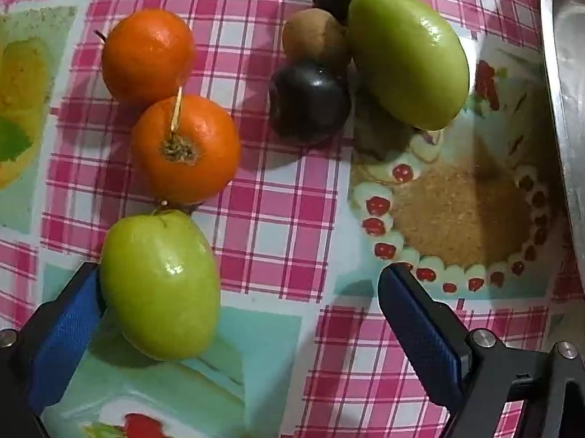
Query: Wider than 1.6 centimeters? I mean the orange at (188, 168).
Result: Yes
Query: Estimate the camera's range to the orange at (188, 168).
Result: That's 10.1 centimeters.
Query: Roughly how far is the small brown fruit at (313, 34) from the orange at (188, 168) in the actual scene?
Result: Around 6.1 centimeters.
